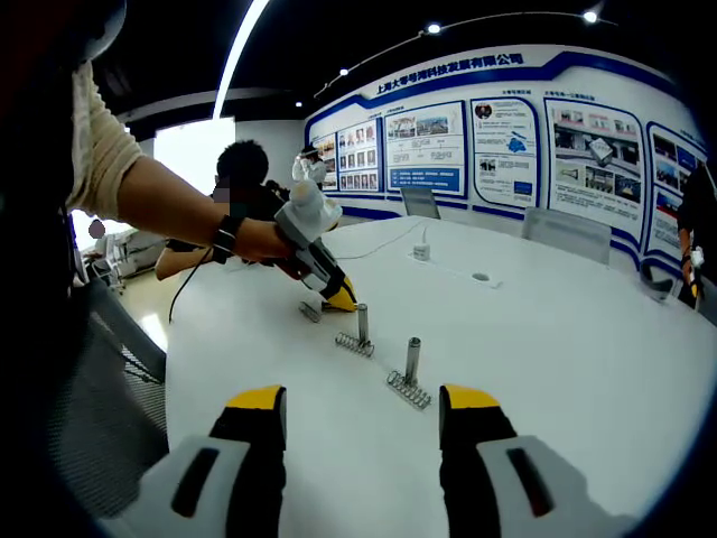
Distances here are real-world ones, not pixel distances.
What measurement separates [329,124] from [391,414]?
438.2cm

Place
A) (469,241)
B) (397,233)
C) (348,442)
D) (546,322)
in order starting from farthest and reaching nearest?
(397,233)
(469,241)
(546,322)
(348,442)

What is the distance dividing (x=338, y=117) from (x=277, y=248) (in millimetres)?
3964

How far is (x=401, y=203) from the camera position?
2847mm

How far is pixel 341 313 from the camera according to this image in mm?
369

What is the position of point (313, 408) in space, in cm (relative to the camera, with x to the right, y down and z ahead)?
(-4.9, 12.8, 20.2)

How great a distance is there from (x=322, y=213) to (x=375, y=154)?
3.084 metres

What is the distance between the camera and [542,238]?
78.6 cm

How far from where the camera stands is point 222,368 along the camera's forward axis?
0.245m

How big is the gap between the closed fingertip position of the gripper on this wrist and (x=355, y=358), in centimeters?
15.1

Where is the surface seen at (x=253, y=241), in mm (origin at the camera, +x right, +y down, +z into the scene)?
(-144, -47, 284)

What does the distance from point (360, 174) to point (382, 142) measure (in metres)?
0.662

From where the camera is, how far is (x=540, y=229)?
789 millimetres

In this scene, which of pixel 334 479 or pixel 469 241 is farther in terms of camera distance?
pixel 469 241

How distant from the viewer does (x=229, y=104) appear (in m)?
2.922

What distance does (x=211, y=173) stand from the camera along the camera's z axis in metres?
3.317

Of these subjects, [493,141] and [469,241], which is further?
[493,141]

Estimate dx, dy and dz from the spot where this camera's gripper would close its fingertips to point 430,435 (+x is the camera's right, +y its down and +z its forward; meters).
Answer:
(0.055, 0.077, 0.042)

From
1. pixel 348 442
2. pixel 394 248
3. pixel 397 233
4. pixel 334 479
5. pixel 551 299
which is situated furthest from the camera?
pixel 397 233

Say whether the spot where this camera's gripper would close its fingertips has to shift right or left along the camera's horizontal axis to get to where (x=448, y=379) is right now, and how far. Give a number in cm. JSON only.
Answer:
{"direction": "right", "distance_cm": 8.9}

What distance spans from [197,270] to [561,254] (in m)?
1.252

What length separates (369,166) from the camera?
3081 millimetres

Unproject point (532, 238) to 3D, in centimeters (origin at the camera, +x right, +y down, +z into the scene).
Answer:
(73.4, -16.9, 82.3)

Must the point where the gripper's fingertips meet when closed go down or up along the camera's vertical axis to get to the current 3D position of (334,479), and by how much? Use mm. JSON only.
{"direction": "down", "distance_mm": 95}

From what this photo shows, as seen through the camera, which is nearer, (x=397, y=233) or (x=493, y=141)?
(x=397, y=233)

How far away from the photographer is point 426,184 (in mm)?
2459

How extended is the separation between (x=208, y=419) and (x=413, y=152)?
9.400 feet
